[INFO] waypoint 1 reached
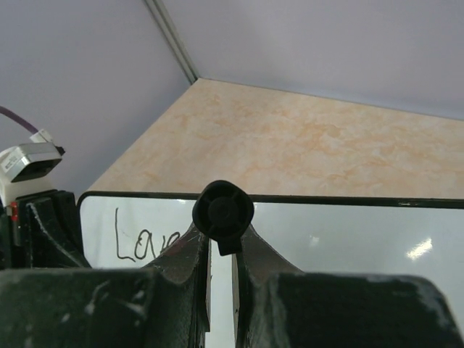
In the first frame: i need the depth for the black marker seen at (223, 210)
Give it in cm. Roughly 8.0 centimetres from the viewpoint.
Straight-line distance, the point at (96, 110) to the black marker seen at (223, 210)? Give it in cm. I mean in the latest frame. Roughly 73.5 centimetres.
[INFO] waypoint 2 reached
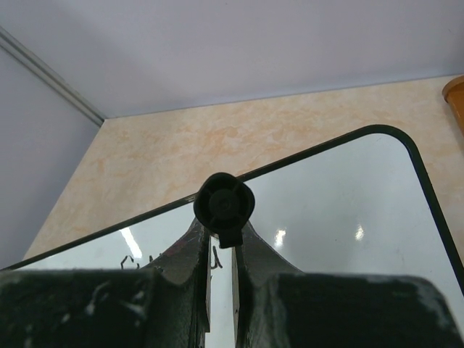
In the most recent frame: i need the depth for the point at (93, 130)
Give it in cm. The point at (93, 130) sits about 85.9 centimetres away.
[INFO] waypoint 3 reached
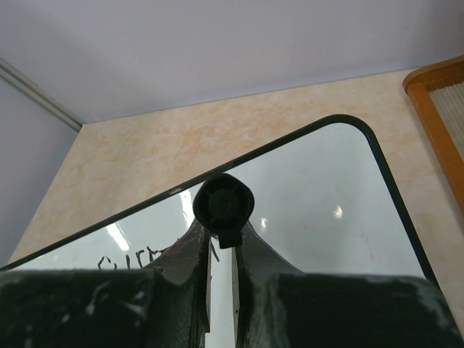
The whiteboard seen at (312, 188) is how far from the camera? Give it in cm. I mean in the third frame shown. 20.3 centimetres or so.
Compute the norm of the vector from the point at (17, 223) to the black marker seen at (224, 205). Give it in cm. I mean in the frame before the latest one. About 81.5 centimetres, straight-line.
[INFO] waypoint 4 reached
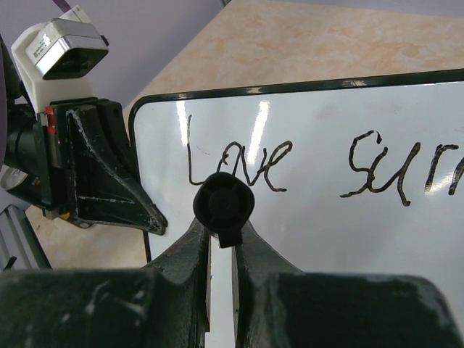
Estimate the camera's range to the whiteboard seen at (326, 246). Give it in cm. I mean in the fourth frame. The camera is 18.5 centimetres from the whiteboard seen at (326, 246).
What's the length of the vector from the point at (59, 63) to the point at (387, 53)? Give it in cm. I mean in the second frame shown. It's about 71.8 centimetres.
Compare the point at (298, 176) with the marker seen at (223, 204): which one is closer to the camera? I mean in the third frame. The marker seen at (223, 204) is nearer.
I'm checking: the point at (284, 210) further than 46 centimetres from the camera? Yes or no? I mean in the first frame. No.
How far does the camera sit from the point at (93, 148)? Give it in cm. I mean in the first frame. I'd estimate 73.4 centimetres.
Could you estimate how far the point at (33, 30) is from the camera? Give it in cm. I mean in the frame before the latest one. I'd estimate 56.9 centimetres.
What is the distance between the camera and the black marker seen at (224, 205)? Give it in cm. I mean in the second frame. The black marker seen at (224, 205) sits about 8.5 centimetres away.
